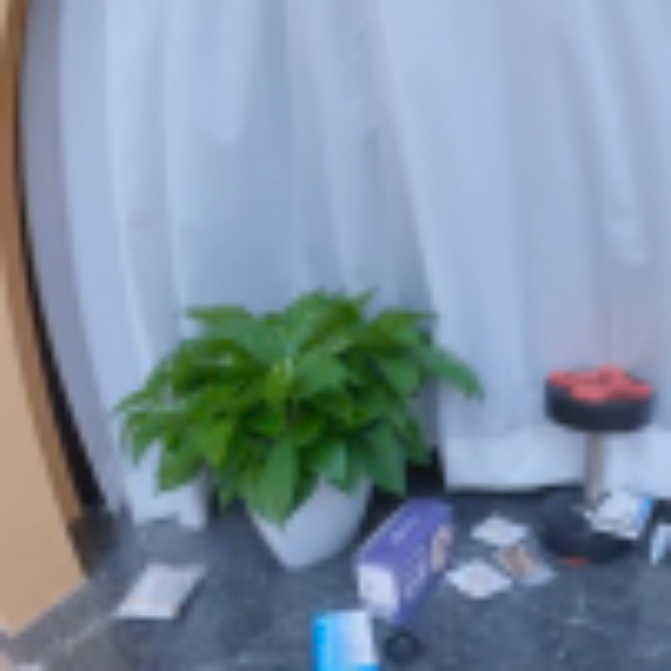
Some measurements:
the spot at pixel (x=408, y=667) further from lens than the spot at pixel (x=481, y=415)
Return JSON. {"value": false}
Distance of the spot at pixel (x=242, y=209) from the lens? (Unit: millimeters) Return JSON. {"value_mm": 895}
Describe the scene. A leafy green plant in a white pot stands on a dark grey surface in front of pale, sheer curtains. Around it lie a purple box, a blue and white item and several small flat packets or cards. To the right is an upright object like a dumbbell, with black round ends, a metal bar and red on top.
i need the depth for the point at (x=601, y=415)
(Unit: millimeters) Return JSON. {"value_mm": 707}
Which is closer to the camera if you compare the green potted plant at (x=295, y=401) and the spot at pixel (x=76, y=388)? Return JSON. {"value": "green potted plant at (x=295, y=401)"}
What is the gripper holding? Nothing that can be seen; no gripper is clearly in view.
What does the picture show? A blurry view of a green potted plant, a purple box, scattered small packets and a dumbbell-like object on a dark surface in front of white curtains.
